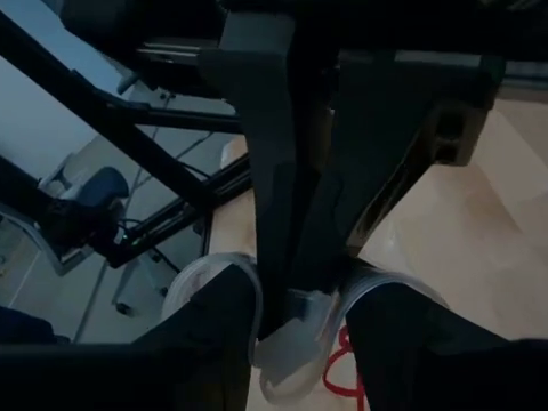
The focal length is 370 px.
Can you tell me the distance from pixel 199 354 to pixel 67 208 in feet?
2.36

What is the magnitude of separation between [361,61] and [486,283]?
0.28m

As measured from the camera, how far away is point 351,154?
0.302 feet

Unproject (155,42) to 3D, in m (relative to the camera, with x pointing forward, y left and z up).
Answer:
(0.131, 0.042, 0.058)

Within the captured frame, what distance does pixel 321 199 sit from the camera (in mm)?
97

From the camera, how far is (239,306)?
0.07 meters

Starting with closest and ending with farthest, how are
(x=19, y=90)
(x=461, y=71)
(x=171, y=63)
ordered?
(x=461, y=71) < (x=171, y=63) < (x=19, y=90)

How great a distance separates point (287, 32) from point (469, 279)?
287mm

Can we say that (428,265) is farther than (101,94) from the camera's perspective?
No

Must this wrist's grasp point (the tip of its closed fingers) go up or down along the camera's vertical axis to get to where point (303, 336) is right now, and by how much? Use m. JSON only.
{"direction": "down", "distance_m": 0.018}

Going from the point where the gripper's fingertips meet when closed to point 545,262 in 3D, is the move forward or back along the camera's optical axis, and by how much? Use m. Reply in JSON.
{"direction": "forward", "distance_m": 0.172}

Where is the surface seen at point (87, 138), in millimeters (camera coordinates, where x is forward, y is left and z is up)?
(4007, 2058, 735)

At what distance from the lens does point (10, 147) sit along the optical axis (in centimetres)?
383.7

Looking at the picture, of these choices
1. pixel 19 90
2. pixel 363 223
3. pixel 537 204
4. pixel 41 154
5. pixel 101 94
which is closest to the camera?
pixel 363 223

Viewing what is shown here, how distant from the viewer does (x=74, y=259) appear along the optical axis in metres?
1.70

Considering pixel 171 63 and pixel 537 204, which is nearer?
pixel 171 63

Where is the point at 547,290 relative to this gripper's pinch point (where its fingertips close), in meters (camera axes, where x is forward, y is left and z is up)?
(0.161, -0.189, -0.042)

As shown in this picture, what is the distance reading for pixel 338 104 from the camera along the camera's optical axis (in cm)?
8.8

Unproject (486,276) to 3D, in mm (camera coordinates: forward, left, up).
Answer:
(301, -171, -57)

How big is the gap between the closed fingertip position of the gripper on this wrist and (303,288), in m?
0.008

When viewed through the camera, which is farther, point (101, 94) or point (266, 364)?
point (101, 94)

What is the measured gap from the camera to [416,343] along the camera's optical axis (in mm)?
61

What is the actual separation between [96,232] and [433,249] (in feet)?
2.00

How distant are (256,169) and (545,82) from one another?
0.233ft

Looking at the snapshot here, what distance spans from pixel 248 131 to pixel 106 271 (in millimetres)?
2656

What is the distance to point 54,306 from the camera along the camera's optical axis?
8.774ft

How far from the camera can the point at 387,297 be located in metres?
0.08
